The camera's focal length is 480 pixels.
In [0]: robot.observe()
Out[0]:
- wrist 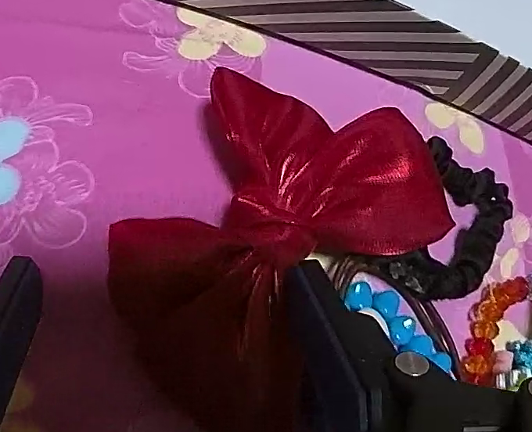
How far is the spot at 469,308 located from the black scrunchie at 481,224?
roughly 1.2 inches
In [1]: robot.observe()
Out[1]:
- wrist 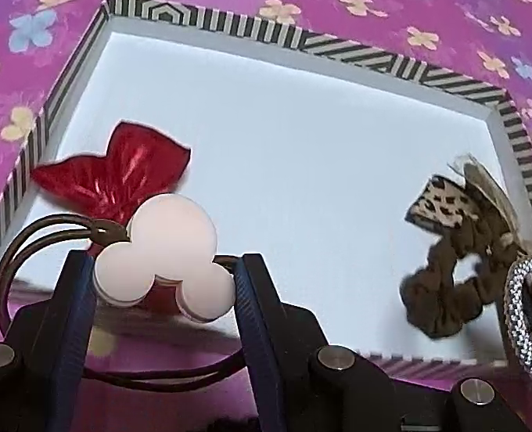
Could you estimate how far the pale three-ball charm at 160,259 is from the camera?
roughly 4.7 inches
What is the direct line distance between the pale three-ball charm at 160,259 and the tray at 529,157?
roughly 12.1 inches
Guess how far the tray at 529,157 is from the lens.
roughly 12.6 inches
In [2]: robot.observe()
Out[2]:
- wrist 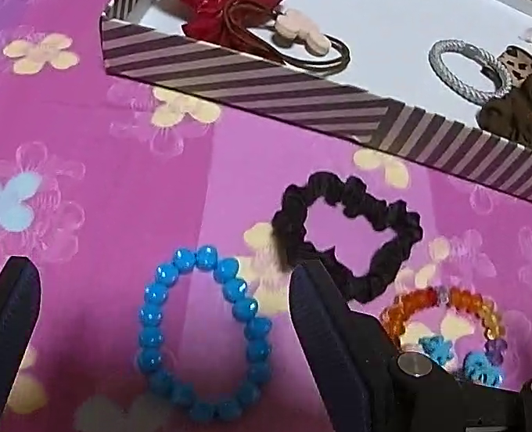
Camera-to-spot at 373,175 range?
roughly 9.4 inches
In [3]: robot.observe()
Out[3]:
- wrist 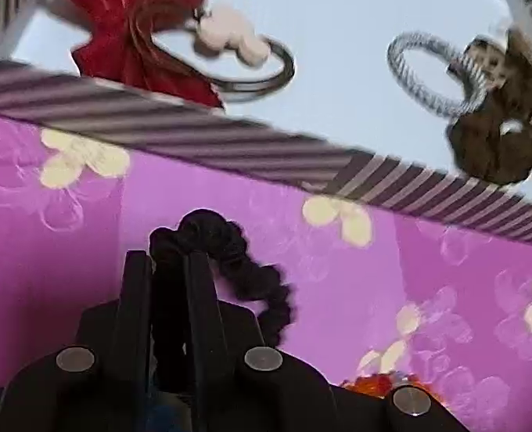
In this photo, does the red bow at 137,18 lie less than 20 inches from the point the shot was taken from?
yep
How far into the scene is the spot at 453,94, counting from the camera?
roughly 10.1 inches
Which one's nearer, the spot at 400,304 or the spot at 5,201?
the spot at 5,201
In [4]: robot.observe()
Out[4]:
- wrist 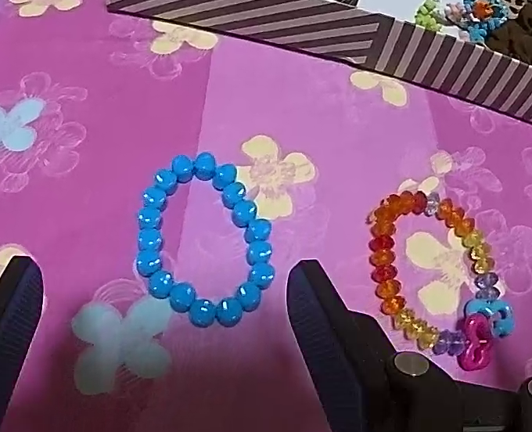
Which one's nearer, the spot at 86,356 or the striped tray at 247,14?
the spot at 86,356
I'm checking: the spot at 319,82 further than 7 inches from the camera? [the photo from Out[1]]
yep
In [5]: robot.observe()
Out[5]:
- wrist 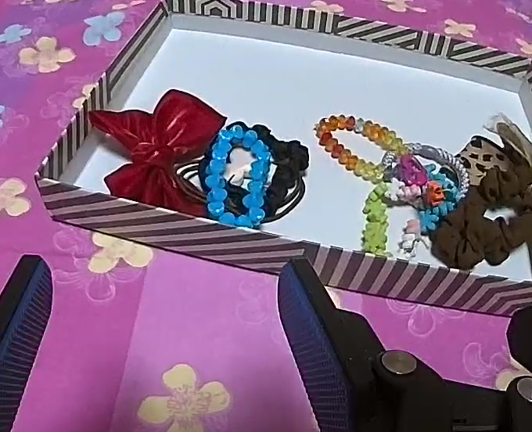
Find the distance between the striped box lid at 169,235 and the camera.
roughly 9.5 inches
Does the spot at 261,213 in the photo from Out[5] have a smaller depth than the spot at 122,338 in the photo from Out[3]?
nope
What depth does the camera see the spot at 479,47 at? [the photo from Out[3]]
roughly 11.1 inches
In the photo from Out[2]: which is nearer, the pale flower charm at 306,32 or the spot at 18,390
the spot at 18,390
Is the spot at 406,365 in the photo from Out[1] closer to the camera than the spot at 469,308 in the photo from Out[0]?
nope
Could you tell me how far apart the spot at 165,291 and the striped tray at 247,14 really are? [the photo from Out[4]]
roughly 5.6 inches
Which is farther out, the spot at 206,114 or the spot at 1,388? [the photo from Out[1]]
the spot at 206,114
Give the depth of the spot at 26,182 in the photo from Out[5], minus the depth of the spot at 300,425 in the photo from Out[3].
8.2 inches
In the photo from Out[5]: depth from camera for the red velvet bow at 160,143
roughly 10.9 inches
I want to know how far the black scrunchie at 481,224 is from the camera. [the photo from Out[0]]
roughly 6.5 inches
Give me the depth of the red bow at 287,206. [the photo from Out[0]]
roughly 5.2 inches
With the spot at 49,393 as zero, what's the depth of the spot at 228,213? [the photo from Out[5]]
roughly 2.0 inches
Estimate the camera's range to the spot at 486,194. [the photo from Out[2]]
roughly 9.8 inches
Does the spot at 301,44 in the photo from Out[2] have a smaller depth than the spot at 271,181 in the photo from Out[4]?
nope
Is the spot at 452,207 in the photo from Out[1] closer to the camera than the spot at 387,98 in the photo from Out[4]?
nope
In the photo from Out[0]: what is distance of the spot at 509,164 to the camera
roughly 7.7 inches
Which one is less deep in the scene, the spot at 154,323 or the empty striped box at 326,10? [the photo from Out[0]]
the spot at 154,323
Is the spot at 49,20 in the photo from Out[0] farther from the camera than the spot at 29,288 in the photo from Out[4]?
yep
